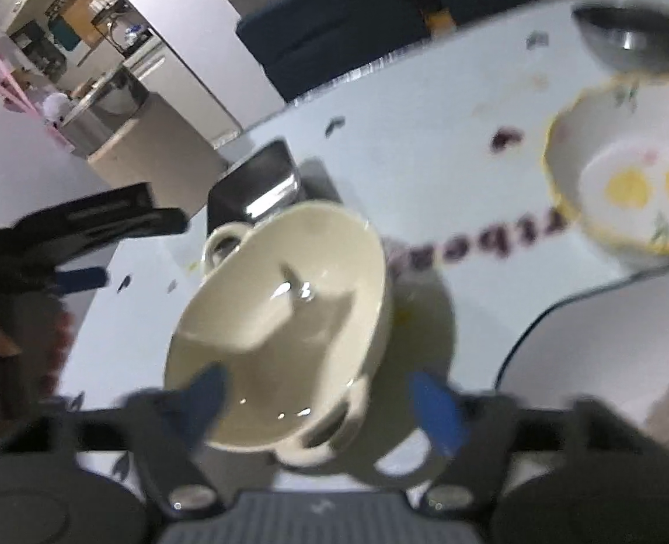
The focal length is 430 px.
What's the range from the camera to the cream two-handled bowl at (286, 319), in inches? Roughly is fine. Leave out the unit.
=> 13
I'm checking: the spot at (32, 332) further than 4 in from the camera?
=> Yes.
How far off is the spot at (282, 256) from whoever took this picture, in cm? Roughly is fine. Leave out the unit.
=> 32
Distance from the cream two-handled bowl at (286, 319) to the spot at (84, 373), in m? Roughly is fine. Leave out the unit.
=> 0.36
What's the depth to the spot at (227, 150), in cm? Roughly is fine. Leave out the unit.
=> 65
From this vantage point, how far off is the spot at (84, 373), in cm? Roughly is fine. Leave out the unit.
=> 50
